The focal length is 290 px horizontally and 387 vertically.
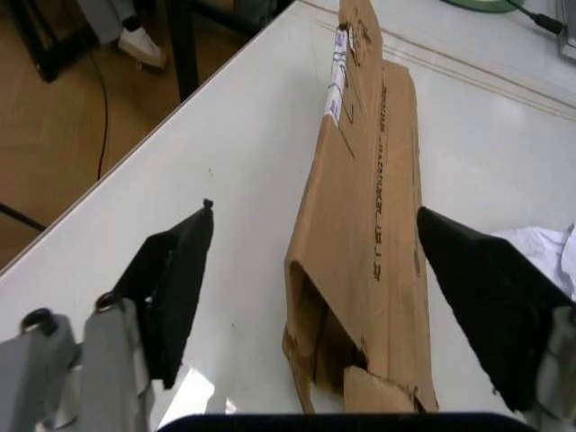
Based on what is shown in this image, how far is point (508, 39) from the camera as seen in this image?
35.8 cm

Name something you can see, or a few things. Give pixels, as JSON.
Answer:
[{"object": "flattened brown cardboard box", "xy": [365, 234]}]

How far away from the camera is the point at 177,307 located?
9.2 cm

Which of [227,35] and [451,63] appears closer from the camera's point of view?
[451,63]

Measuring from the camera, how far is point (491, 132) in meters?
0.27

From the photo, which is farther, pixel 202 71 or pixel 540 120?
pixel 202 71

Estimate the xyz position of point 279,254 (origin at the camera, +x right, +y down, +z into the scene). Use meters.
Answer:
(-0.004, 0.016, 0.186)

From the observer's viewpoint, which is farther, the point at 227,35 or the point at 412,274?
the point at 227,35

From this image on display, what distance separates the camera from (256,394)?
0.15 m

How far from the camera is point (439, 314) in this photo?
0.18 metres

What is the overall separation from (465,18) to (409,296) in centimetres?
36.2

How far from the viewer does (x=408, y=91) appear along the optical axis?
23.0cm

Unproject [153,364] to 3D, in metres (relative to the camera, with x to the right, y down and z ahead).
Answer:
(-0.038, 0.031, 0.083)

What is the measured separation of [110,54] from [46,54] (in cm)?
27.9

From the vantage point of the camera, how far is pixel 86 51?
4.986ft

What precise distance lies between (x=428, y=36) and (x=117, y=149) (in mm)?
1264

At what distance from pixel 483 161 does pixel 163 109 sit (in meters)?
1.41

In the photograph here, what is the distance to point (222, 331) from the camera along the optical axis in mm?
159
